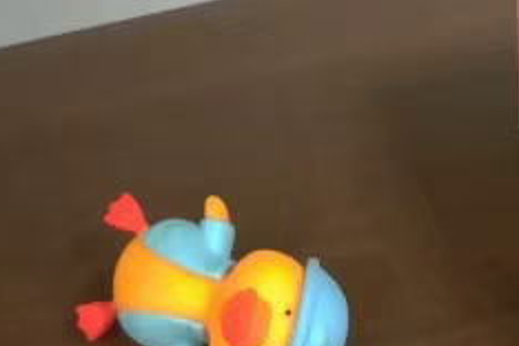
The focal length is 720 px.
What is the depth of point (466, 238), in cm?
33.1
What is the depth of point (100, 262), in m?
0.365
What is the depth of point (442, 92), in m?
0.438
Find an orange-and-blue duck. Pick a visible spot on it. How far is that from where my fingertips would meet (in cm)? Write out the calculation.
Where the fingertips would meet: pixel (271, 336), depth ≈ 9.5 cm
Orange-and-blue duck: pixel (253, 311), depth ≈ 26.8 cm
Forward = object depth − fingertip depth = 26.8 − 9.5 = 17.3 cm
Right of the fingertips ≈ -0.8 cm
Down from the fingertips ≈ 5.2 cm
Distance = √(forward² + right² + down²) = √(17.3² + (-0.8)² + 5.2²) = 18.1 cm
